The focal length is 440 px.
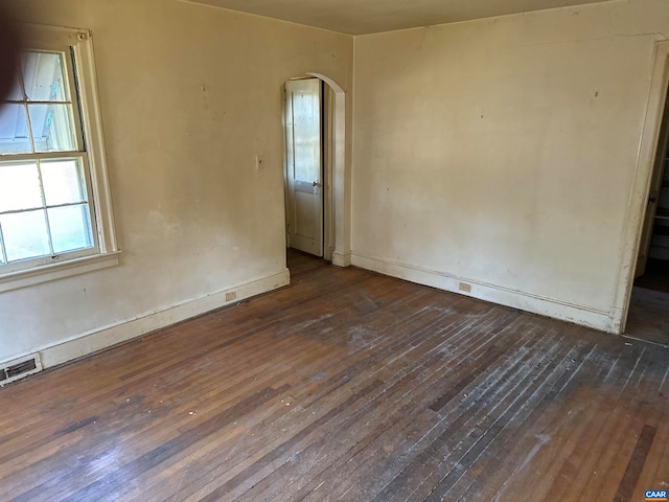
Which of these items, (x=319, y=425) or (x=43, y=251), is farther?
(x=43, y=251)

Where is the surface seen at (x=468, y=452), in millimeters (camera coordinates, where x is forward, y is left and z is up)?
(2230, -685, -1027)

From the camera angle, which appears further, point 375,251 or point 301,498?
point 375,251

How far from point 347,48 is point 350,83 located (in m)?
0.34

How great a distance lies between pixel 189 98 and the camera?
3.41 metres

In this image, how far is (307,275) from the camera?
16.0 ft

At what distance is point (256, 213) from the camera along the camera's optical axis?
13.4 ft

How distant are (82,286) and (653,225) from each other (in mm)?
6020

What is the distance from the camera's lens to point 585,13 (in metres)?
3.21

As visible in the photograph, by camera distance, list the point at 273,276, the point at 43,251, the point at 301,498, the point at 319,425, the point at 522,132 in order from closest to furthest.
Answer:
the point at 301,498
the point at 319,425
the point at 43,251
the point at 522,132
the point at 273,276

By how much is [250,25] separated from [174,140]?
120 cm

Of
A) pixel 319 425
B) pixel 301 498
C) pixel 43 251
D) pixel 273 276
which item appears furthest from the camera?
pixel 273 276

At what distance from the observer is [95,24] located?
2.85m

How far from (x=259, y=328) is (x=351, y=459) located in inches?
64.9

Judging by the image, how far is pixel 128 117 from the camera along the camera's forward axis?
3.10 meters

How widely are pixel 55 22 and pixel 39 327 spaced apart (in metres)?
1.95

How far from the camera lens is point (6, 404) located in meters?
2.62

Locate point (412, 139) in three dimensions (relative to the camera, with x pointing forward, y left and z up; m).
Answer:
(4.42, -0.79, 1.13)

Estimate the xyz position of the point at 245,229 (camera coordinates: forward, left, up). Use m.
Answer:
(4.03, 0.82, 0.20)

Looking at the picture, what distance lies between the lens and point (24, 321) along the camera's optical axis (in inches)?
113

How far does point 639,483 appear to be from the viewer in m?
2.02

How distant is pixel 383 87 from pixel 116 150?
8.86ft
